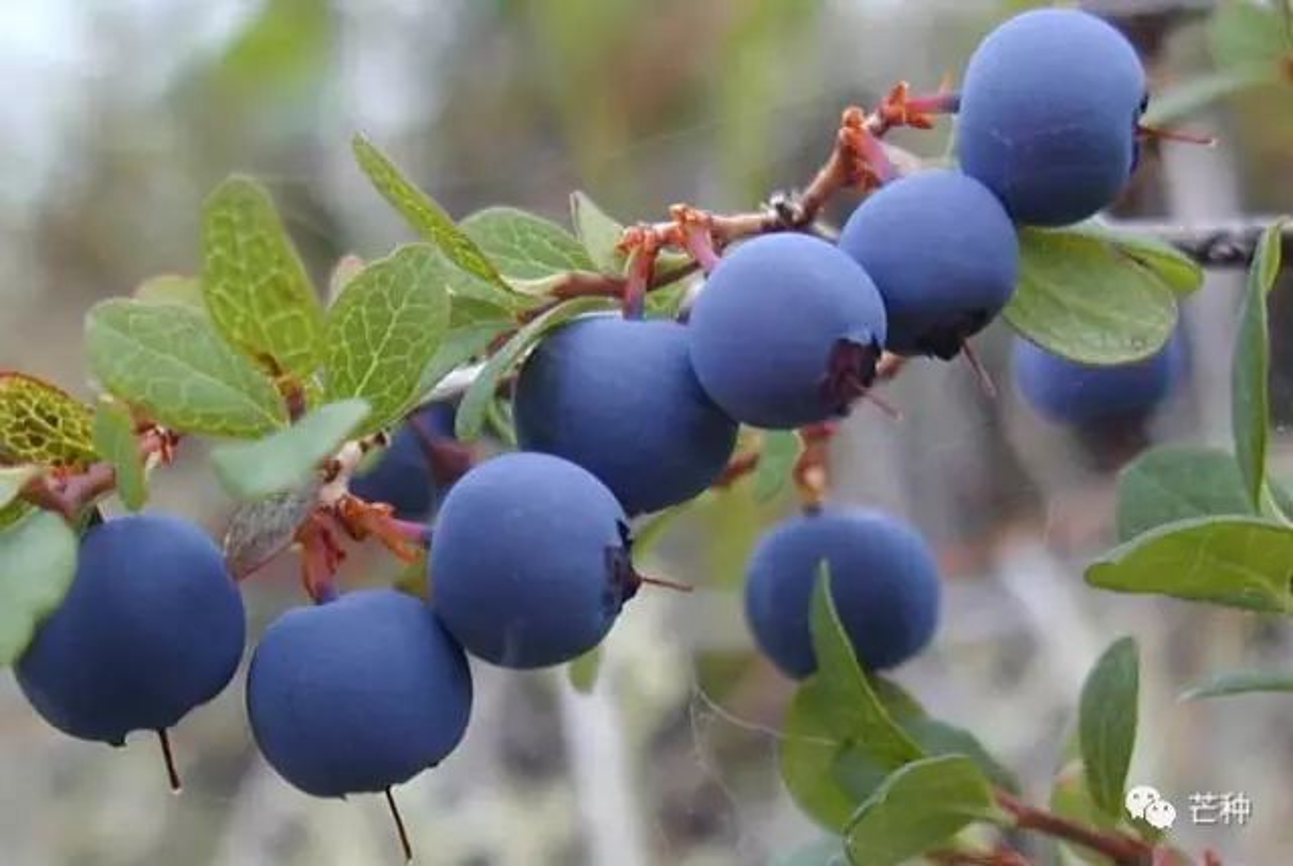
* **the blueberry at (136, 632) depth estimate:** 125 millimetres
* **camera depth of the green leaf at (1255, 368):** 133 millimetres
